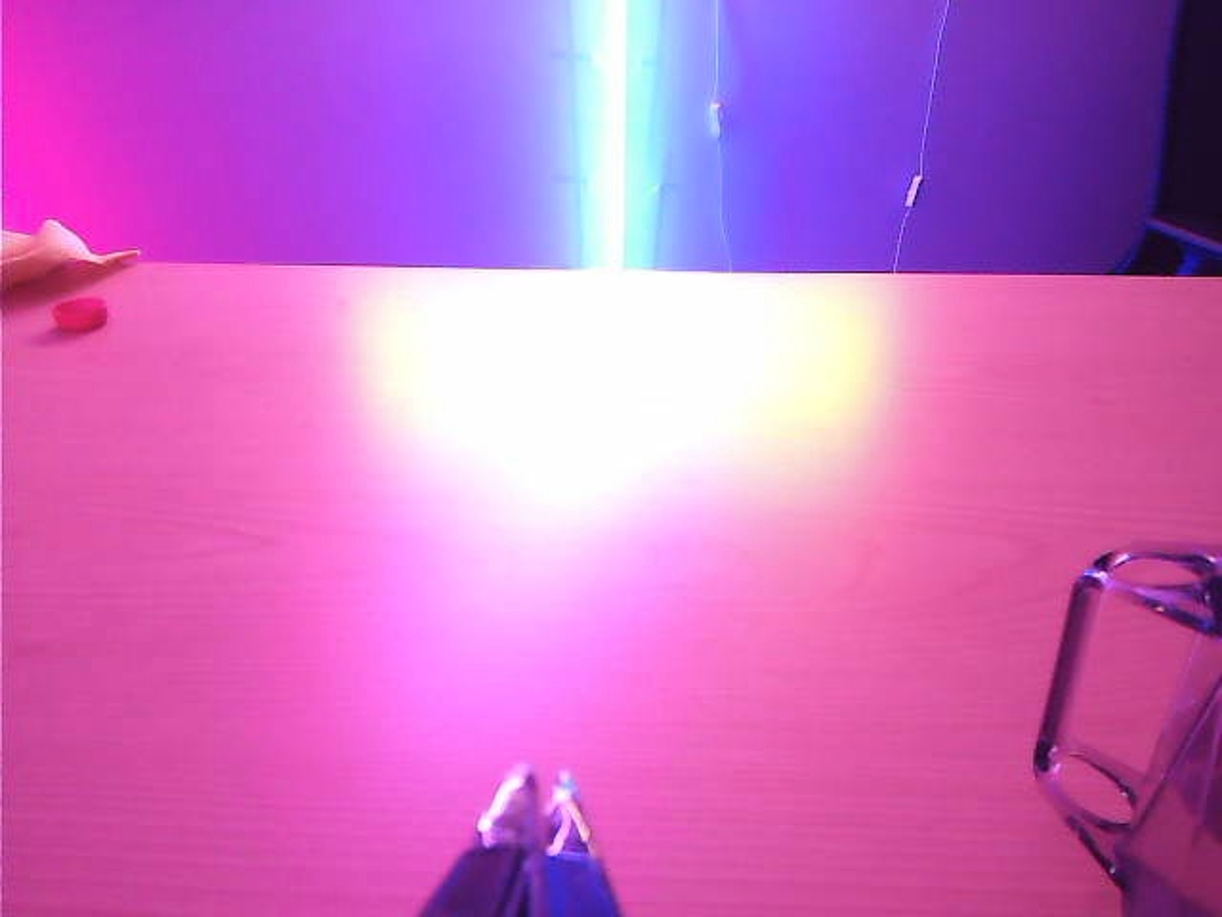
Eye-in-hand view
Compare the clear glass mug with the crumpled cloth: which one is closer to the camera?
The clear glass mug
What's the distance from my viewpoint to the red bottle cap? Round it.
24 inches
